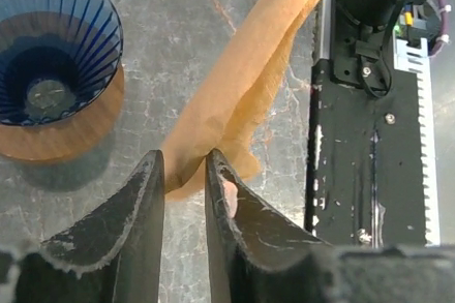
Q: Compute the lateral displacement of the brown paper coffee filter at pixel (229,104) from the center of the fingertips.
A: Right by 0.6 in
